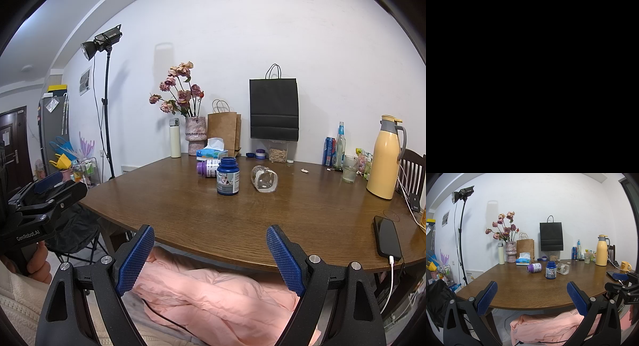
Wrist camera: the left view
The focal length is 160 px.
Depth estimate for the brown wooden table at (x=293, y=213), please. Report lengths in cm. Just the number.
34.3
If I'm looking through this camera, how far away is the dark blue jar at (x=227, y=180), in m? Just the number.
0.431
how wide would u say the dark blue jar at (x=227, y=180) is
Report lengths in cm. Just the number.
6.1
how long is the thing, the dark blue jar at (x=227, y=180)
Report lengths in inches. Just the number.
4.1
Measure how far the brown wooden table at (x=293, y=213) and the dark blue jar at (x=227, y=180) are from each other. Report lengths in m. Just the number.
0.188
